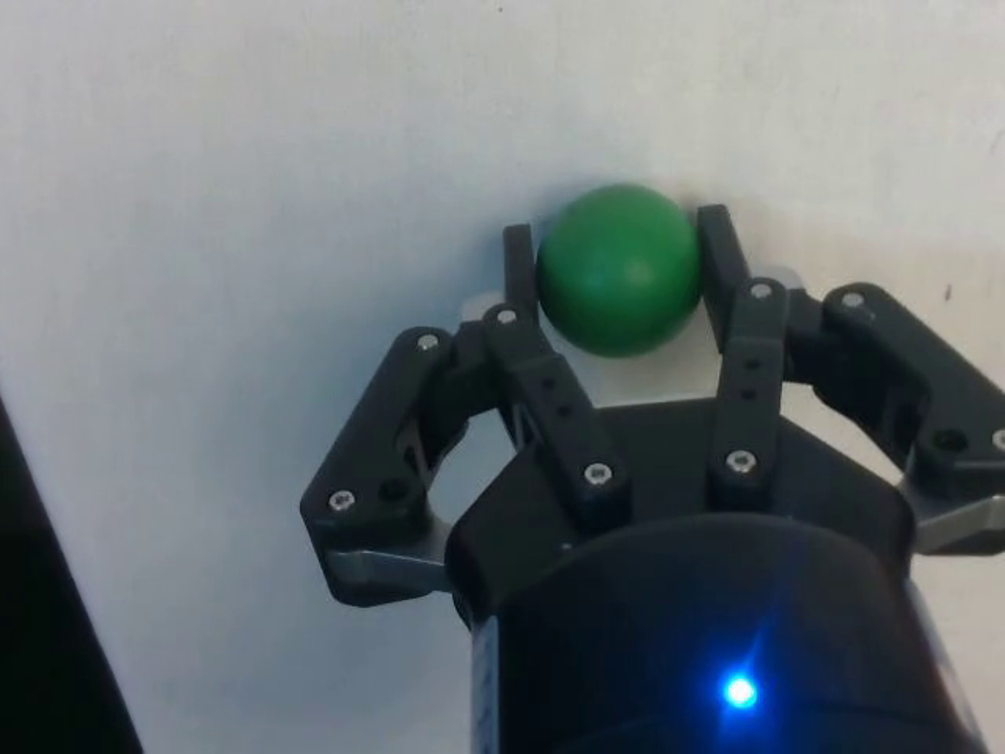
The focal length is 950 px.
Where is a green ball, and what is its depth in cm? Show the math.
Location: (619, 267)
Edge pixels: (618, 184), (618, 355)
Apparent size = 355 - 184 = 171 px
Real size ≈ 4.4 cm
Depth = focal length * real size / apparent size = 950 * 4.4 / 171 = 24.4 cm
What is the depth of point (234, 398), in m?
0.308
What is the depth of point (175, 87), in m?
0.254
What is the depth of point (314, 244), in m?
0.276
